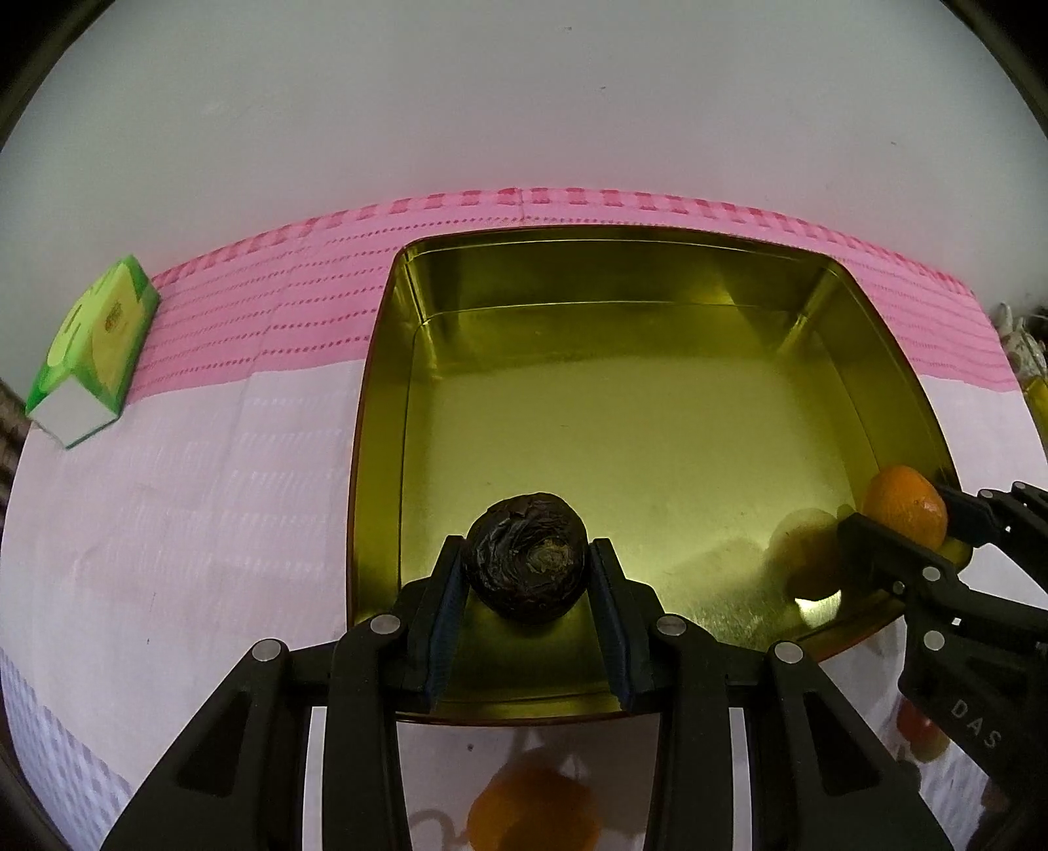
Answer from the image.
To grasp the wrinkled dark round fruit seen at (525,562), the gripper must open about 1.3 in.
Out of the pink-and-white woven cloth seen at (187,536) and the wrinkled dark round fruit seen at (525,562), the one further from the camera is the pink-and-white woven cloth.
